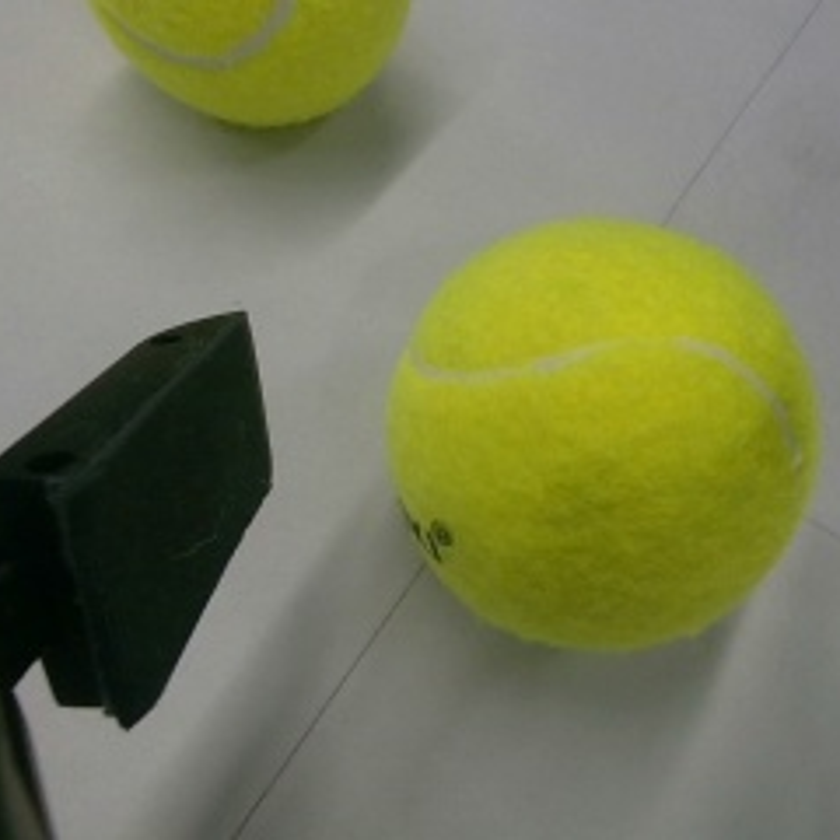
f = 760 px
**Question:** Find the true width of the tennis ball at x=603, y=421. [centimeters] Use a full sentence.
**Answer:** The real width of the tennis ball at x=603, y=421 is roughly 5.9 centimeters.

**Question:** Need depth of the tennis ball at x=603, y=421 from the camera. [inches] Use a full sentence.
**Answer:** The estimated depth of the tennis ball at x=603, y=421 from the camera is 3.6 inches.

